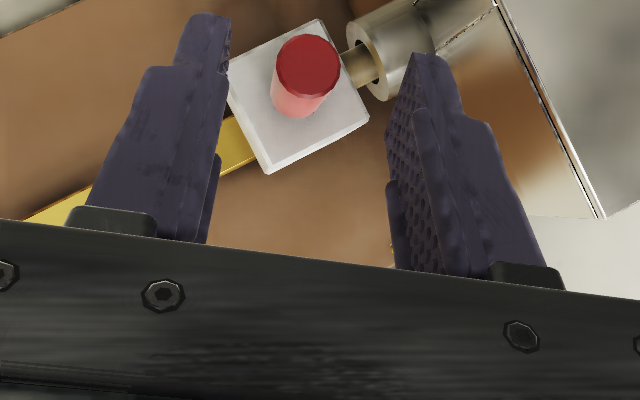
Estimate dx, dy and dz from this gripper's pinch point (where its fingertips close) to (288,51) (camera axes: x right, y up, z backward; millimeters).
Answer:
(-7, 7, 2)

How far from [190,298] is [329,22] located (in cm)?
21.3

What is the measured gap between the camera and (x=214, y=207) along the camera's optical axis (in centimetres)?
24.6

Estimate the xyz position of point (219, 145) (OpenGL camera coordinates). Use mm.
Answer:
(-44, 24, -240)

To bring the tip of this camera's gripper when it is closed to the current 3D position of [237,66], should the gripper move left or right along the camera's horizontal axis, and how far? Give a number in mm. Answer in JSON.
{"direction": "left", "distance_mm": 26}

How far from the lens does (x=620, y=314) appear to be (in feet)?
0.241

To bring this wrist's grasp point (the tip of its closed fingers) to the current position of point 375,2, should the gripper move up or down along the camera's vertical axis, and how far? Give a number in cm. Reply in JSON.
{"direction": "up", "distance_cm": 4.8}

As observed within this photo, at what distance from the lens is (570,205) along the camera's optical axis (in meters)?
0.160

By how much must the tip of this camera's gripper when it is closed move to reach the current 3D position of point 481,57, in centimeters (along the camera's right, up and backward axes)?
(5.1, 1.1, -1.6)

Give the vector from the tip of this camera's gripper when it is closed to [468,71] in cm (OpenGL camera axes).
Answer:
(5.0, 0.9, -2.8)

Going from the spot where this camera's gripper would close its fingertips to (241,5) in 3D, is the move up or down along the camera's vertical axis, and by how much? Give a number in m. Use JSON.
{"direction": "up", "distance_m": 0.055}

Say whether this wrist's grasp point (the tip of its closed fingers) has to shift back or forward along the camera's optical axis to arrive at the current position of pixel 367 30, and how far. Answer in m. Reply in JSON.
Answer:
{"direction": "forward", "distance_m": 0.040}

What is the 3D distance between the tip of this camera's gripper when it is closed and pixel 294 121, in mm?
40

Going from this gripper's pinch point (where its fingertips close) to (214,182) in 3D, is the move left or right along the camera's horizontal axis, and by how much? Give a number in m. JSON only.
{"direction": "left", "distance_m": 0.023}

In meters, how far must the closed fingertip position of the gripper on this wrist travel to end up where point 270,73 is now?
0.042

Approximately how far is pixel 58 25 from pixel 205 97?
166 mm

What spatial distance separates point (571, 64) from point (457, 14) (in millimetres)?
39

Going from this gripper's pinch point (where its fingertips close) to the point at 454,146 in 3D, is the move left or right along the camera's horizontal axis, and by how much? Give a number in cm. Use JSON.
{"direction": "right", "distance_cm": 3.0}

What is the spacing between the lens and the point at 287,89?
0.488 feet

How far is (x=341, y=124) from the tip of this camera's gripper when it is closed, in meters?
0.042
